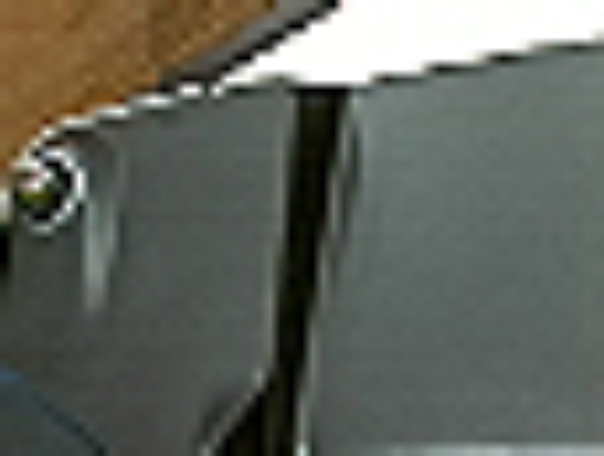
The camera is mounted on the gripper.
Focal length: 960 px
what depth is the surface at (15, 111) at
106.8 centimetres
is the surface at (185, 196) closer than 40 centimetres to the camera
no
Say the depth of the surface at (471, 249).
51.4 centimetres
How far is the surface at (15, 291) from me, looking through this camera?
63.2 centimetres
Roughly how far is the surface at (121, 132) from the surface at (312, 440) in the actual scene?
23.7 centimetres
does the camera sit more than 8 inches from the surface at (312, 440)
yes
